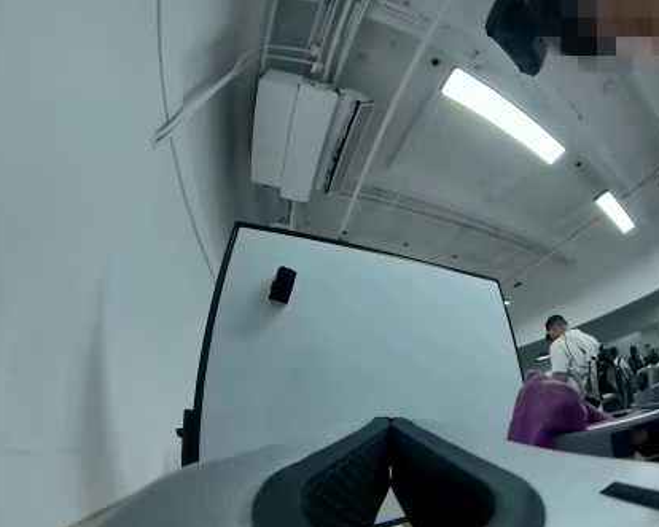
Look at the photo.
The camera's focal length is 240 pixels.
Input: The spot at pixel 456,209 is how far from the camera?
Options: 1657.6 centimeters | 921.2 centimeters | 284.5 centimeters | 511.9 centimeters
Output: 284.5 centimeters
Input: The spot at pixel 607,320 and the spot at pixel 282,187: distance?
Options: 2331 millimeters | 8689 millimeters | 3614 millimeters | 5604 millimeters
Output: 5604 millimeters
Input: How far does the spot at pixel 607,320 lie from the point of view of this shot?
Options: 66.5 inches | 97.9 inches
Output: 97.9 inches
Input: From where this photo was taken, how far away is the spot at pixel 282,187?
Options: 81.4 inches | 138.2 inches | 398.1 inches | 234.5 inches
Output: 81.4 inches
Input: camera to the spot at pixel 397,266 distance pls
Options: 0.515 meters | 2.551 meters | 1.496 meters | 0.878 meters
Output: 0.878 meters
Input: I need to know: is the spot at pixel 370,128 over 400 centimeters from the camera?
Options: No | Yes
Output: No
